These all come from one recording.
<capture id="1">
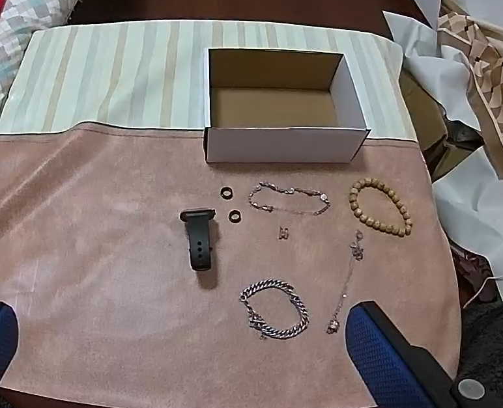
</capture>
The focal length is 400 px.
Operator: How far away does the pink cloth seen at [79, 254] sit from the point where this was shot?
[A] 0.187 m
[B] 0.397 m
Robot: [B] 0.397 m
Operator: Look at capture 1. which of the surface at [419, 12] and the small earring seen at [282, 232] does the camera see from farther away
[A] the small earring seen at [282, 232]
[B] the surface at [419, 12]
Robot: [B] the surface at [419, 12]
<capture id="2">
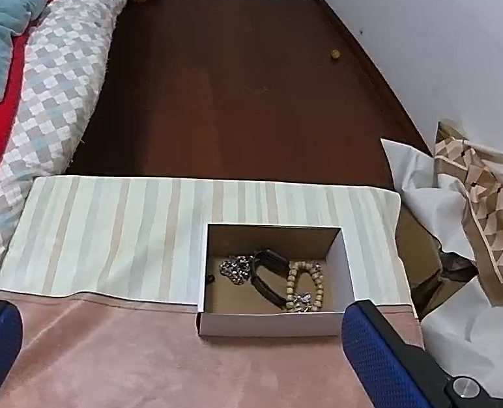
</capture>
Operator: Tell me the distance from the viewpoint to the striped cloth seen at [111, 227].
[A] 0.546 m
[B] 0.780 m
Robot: [A] 0.546 m
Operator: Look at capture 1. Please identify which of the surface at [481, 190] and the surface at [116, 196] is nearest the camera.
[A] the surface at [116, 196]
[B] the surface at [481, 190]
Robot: [A] the surface at [116, 196]
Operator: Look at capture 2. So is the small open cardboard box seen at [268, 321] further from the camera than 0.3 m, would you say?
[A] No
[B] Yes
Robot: [B] Yes
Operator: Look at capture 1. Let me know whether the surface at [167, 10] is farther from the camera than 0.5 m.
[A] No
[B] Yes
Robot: [B] Yes
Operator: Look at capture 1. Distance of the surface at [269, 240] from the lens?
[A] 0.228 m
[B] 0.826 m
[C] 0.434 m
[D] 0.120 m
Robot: [C] 0.434 m
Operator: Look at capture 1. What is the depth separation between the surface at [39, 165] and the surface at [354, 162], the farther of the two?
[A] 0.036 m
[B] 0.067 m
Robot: [B] 0.067 m
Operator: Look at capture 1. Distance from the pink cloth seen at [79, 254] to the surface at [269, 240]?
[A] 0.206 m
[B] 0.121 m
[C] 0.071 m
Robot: [A] 0.206 m
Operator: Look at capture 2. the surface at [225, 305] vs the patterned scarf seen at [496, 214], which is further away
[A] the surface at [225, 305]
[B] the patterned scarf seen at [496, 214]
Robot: [B] the patterned scarf seen at [496, 214]
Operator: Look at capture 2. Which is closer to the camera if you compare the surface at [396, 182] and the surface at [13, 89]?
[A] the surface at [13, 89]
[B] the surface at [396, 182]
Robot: [A] the surface at [13, 89]
